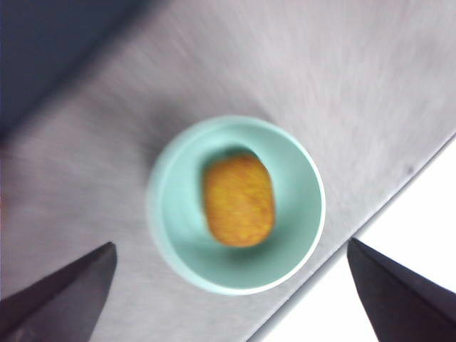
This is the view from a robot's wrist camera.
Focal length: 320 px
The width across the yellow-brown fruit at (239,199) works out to 2.1 inches.
